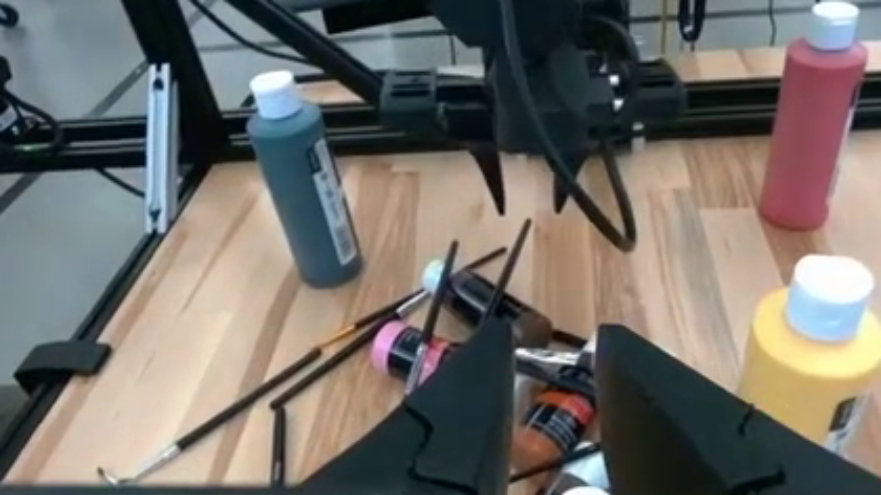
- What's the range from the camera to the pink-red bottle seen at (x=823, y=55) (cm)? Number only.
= 44.0
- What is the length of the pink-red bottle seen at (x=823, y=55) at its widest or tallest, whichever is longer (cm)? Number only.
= 16.5
